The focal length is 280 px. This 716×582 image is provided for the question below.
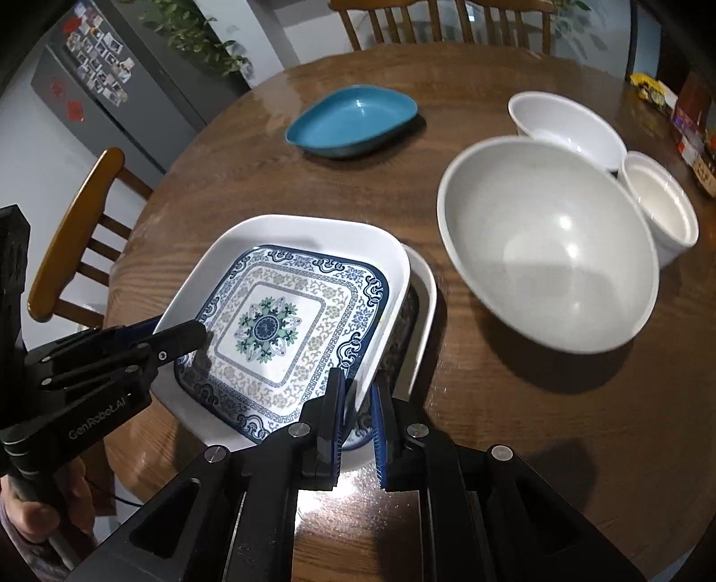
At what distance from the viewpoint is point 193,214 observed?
294mm

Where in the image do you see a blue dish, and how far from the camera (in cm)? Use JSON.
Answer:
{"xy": [354, 117], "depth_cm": 26.8}

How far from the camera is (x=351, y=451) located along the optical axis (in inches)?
4.55

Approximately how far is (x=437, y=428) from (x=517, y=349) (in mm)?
67

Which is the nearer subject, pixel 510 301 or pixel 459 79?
pixel 510 301

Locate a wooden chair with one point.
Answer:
(76, 224)

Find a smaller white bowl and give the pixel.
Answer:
[568, 126]

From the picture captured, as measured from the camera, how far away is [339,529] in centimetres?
13.0

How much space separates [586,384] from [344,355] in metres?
0.152

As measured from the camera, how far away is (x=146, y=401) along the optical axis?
89mm

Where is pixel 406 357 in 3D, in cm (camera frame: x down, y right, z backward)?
(2.7, 2.6, -14.2)

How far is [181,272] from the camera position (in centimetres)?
25.5

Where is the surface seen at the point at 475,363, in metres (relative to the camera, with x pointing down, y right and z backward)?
(0.034, 0.070, -0.149)

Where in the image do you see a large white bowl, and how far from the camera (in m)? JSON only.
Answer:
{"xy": [551, 242], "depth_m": 0.152}

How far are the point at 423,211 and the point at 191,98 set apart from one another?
4.036ft

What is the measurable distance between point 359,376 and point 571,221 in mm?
174

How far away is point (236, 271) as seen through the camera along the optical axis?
18.3cm

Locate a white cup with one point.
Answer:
[662, 206]

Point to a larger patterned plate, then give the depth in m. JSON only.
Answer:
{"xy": [425, 287], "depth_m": 0.159}

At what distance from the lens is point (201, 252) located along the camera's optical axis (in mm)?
256

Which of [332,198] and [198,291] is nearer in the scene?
[198,291]

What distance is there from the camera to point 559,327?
0.124 meters
